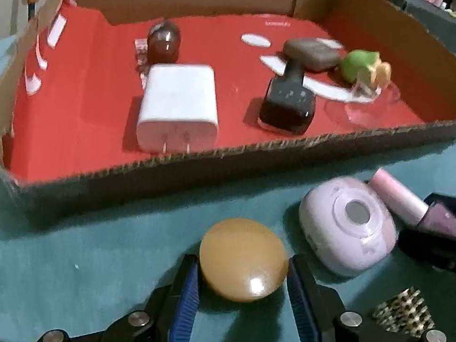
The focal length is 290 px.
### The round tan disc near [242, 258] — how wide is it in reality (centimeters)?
To fit around the round tan disc near [242, 258], the fingers should spread 4 centimeters.

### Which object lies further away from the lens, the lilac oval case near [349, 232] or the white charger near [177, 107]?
Comparing how far the lilac oval case near [349, 232] and the white charger near [177, 107] are from the camera, the farther is the white charger.

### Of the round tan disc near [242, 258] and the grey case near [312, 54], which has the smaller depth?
Of the round tan disc near [242, 258] and the grey case near [312, 54], the shallower in depth is the round tan disc.

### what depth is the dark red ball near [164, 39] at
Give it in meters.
The dark red ball near [164, 39] sits 0.21 meters from the camera.

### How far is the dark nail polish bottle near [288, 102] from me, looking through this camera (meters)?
In this image, the depth of the dark nail polish bottle near [288, 102] is roughly 0.18 meters.

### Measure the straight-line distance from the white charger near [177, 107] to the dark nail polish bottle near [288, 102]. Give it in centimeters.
Between the white charger near [177, 107] and the dark nail polish bottle near [288, 102], the distance is 7 centimeters.

